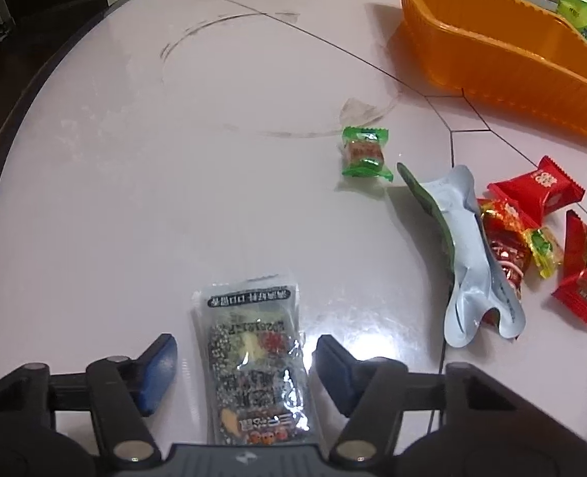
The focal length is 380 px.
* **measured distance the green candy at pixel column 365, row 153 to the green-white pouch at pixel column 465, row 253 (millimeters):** 86
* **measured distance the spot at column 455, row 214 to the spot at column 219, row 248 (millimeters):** 130
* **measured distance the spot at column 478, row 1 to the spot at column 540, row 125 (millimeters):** 196
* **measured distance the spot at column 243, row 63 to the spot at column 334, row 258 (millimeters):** 201
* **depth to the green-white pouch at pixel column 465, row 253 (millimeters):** 181
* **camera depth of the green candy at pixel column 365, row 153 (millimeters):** 227
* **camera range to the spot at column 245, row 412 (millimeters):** 136
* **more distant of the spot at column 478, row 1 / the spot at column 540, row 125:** spot at column 478, row 1
